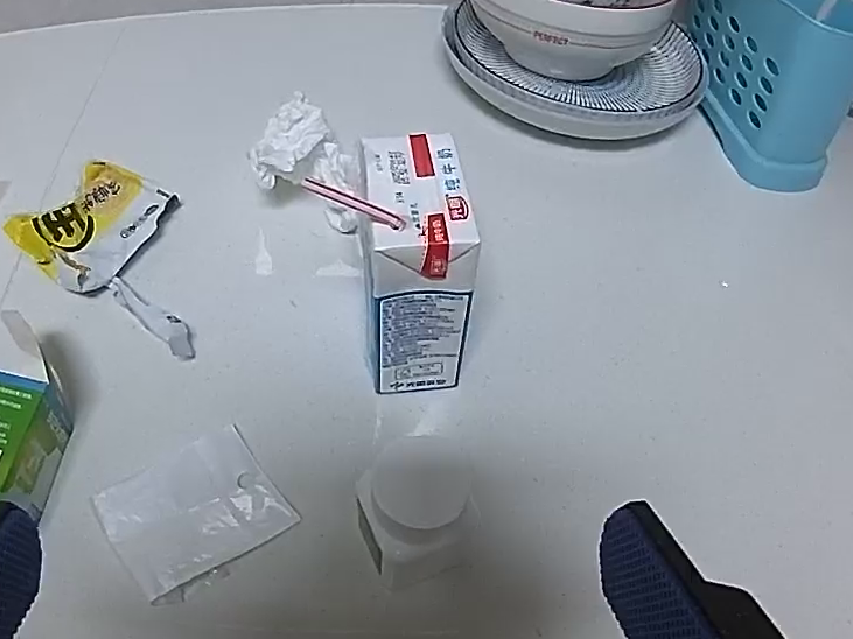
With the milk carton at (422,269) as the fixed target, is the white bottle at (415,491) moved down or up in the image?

up

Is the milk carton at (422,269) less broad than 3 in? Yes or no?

yes

